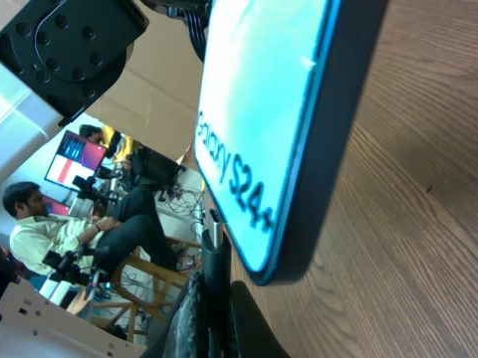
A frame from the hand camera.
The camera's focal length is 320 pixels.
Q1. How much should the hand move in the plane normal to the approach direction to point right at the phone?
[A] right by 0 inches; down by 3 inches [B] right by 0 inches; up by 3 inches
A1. [B] right by 0 inches; up by 3 inches

